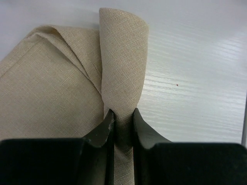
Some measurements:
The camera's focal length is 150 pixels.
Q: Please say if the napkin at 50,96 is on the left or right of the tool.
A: left
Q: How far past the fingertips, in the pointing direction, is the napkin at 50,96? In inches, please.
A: 0.5 in
